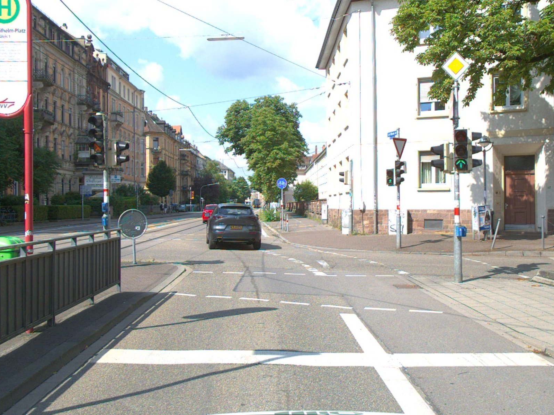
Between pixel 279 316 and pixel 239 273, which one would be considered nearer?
pixel 279 316

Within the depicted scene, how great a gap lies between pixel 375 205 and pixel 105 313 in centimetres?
1861

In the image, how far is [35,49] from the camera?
612cm

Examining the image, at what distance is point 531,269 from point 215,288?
7695mm

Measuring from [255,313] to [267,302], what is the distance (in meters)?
0.95

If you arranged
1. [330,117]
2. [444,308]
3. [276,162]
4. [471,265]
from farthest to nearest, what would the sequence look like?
[276,162] → [330,117] → [471,265] → [444,308]

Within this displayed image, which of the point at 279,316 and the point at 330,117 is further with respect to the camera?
the point at 330,117

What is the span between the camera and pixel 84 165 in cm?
6427

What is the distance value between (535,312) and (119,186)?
6778 cm

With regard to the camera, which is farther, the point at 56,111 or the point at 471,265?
the point at 56,111

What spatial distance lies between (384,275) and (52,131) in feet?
172

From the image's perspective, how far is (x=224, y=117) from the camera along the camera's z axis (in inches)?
2577

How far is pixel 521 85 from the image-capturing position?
1904cm

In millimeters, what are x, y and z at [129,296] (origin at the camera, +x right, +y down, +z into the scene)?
(-2272, 1312, 8692)

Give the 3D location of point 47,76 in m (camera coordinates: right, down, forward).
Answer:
(-23.18, -12.60, 57.04)

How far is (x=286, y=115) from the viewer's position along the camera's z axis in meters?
64.2

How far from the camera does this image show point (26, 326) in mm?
5702

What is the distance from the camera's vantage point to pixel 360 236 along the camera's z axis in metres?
24.2

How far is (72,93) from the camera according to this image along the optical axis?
63.6 meters

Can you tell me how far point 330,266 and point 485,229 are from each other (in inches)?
352

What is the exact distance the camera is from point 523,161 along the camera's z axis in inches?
908

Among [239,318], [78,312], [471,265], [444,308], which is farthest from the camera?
[471,265]

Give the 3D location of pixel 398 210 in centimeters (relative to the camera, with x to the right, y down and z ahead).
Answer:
(430, 10, 1969)
